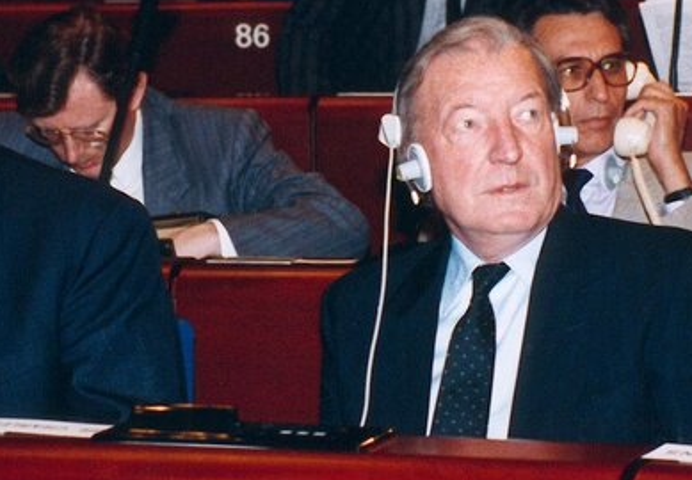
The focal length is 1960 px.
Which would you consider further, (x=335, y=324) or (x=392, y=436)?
(x=335, y=324)

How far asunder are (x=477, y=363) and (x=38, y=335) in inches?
21.5

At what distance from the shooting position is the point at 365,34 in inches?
203

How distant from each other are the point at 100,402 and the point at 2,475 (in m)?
0.99

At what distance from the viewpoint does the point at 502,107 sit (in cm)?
260

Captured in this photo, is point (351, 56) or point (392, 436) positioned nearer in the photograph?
point (392, 436)

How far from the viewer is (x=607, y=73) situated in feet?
11.5

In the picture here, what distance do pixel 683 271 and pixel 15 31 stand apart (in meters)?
3.86

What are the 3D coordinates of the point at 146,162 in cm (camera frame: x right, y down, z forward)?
(-40, -16, 396)

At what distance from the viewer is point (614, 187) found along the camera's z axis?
11.6ft

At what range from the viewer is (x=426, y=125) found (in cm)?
265

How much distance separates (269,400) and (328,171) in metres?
1.46

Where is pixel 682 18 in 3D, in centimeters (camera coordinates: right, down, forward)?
(86, -57, 508)

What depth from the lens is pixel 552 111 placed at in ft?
8.60

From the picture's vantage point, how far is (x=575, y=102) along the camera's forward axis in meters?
3.47

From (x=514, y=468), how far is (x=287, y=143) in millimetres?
3186

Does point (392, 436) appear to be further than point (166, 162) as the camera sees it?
No

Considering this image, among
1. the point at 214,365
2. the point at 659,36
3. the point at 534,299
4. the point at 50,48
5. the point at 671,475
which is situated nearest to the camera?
the point at 671,475

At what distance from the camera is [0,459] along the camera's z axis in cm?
142

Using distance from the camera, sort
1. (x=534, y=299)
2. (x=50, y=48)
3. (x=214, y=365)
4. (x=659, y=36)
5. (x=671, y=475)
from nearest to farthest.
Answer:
(x=671, y=475) < (x=534, y=299) < (x=214, y=365) < (x=50, y=48) < (x=659, y=36)

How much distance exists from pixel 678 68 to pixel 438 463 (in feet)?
12.6

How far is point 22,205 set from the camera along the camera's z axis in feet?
8.35

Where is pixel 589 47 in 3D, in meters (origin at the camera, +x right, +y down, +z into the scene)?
(0.43, -0.34, 3.52)
